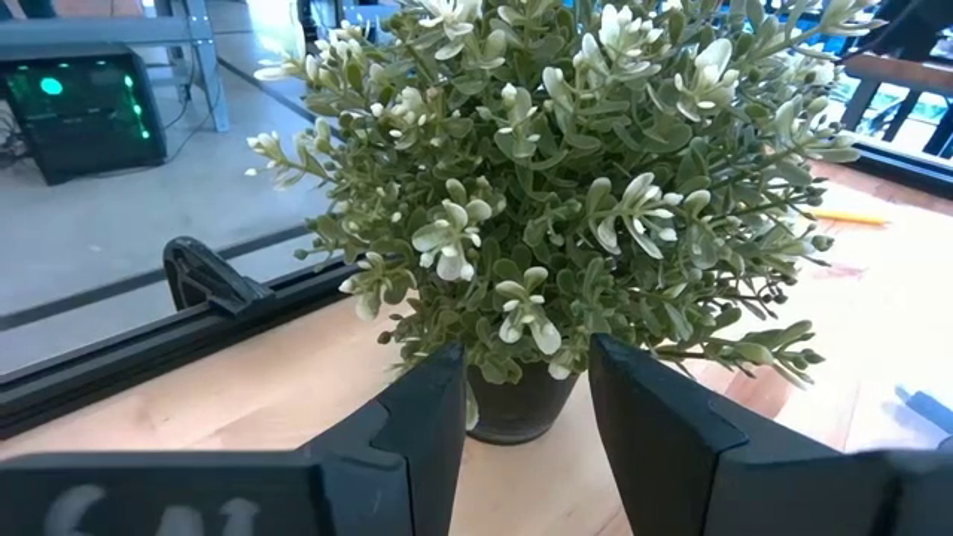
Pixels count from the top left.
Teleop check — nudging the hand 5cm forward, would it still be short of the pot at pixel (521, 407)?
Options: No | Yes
Yes
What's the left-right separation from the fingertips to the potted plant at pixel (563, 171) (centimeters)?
Right 1.4cm
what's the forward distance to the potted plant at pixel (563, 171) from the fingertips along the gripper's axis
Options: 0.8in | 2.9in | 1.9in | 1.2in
1.9in
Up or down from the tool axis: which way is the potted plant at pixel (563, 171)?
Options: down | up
up
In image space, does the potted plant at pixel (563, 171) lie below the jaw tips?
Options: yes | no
no
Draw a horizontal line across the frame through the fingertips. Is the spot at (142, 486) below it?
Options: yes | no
yes
